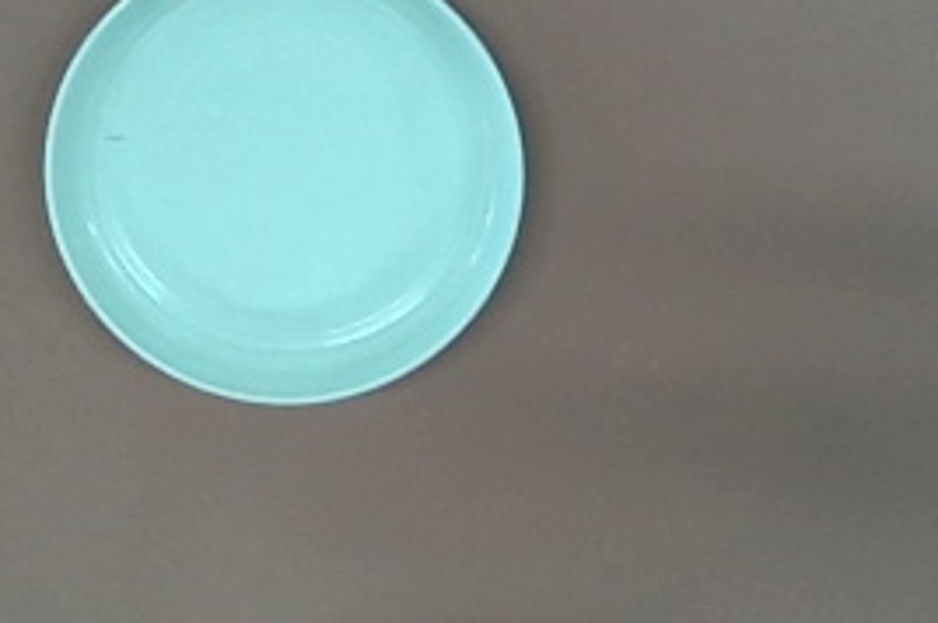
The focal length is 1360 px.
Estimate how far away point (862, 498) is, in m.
0.628
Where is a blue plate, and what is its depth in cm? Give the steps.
Pixel: (281, 145)
Opposite edges: (47, 173), (523, 173)
Size in pixels = 523 - 47 = 476 px
Real size ~ 19.9 cm
Depth = focal length * real size / size in pixels = 1360 * 19.9 / 476 = 56.9 cm
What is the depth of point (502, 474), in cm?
62.6
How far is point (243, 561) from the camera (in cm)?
64.0
